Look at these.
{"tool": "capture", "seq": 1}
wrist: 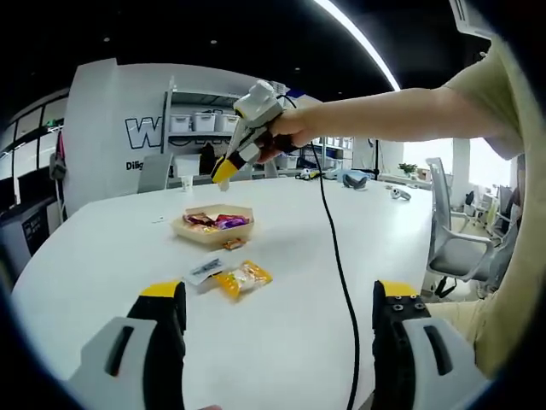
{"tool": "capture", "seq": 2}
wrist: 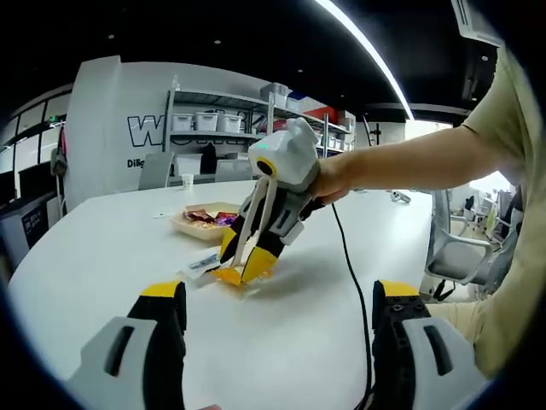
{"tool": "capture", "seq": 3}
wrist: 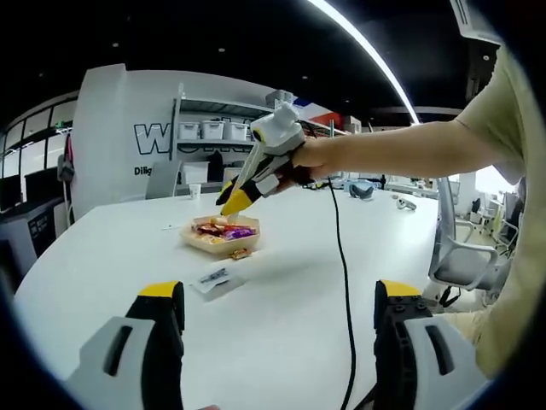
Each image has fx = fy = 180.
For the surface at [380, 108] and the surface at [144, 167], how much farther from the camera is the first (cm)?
by 210.0 cm
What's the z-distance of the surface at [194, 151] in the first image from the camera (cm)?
Somewhere near 254.3 cm.
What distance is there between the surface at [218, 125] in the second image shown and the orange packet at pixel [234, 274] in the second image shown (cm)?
Just about 240.5 cm.
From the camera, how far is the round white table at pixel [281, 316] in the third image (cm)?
Its depth is about 20.0 cm.
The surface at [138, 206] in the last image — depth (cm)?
Close to 73.0 cm.
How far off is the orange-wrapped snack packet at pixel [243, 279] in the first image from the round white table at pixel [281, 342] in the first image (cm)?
That's roughly 9.9 cm.
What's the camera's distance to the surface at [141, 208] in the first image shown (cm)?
About 55.6 cm from the camera.
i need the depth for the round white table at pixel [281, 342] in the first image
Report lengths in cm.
It's 14.4 cm away.
